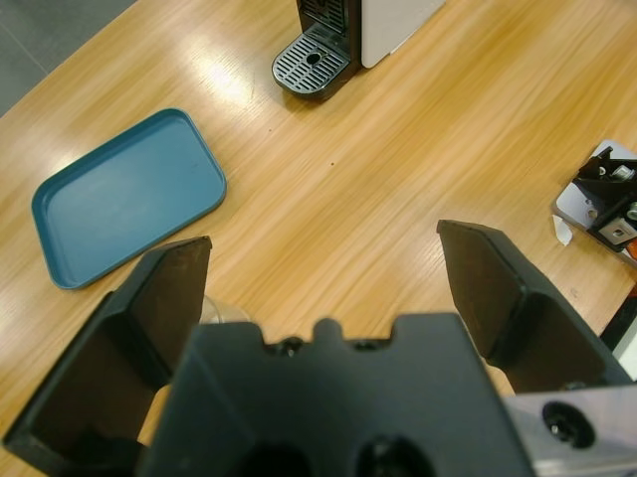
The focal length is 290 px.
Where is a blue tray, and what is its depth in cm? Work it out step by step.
Pixel: (124, 194)
Opposite edges: (42, 247), (207, 147)
Size in the image = √((207 − 42)² + (247 − 147)²) = 193 px
Actual size ≈ 24.4 cm
Depth = focal length × actual size ÷ size in the image = 290 × 24.4 ÷ 193 = 36.7 cm
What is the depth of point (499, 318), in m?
0.08
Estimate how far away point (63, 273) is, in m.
0.36
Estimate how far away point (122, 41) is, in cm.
45.8
